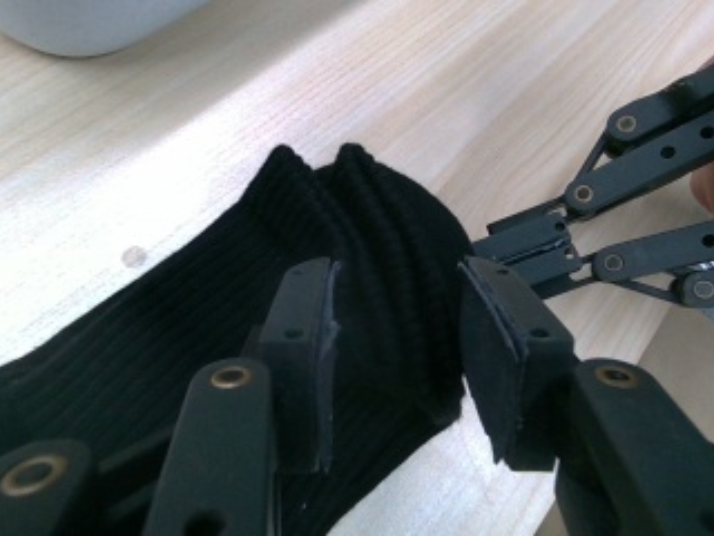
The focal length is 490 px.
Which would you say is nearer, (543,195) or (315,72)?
(315,72)

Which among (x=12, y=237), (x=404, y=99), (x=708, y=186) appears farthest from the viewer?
(x=404, y=99)

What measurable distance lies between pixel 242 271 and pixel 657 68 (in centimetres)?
23.7

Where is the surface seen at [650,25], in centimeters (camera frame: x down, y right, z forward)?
(-12.3, 14.9, 24.6)

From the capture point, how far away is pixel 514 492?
0.162 metres

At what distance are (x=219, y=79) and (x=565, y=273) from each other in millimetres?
125

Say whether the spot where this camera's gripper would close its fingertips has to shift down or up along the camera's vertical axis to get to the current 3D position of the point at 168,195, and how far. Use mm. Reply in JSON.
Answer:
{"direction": "up", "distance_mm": 30}

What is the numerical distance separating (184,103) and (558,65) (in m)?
0.163

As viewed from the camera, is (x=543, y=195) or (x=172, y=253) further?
(x=543, y=195)

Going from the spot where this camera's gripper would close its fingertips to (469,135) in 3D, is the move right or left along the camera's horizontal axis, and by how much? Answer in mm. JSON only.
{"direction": "right", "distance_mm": 36}

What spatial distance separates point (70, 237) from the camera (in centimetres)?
13.5

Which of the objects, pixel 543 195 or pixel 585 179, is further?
pixel 543 195

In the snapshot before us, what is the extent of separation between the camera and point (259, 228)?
126 mm

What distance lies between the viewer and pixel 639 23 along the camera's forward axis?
0.799 feet

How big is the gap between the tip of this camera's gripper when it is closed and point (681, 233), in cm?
8.2

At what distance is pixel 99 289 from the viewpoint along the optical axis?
13.4 cm

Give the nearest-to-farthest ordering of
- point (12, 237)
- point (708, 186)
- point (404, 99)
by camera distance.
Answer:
point (12, 237) → point (708, 186) → point (404, 99)

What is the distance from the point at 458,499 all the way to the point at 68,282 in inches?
5.30

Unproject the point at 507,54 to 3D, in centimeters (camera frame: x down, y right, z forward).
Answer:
(-9.1, 6.4, 20.7)

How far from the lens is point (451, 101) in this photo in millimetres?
191

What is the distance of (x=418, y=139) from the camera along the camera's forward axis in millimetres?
182

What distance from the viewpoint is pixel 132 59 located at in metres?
0.151

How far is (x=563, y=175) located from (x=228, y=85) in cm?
13.8

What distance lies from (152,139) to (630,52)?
0.225m

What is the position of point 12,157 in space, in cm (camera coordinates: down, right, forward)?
(-3.1, -9.7, 13.4)

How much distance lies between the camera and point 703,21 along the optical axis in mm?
263

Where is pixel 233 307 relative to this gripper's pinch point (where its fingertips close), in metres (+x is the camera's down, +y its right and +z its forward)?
(0.002, -0.038, 0.001)
